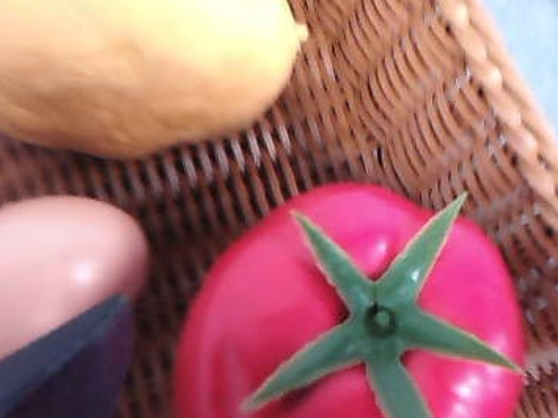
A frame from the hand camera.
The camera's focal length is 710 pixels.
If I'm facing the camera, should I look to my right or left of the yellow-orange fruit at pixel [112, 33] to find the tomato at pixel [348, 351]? left
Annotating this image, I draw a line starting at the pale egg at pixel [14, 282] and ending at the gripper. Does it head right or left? right
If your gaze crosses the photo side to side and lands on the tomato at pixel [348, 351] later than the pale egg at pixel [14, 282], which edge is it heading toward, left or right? right
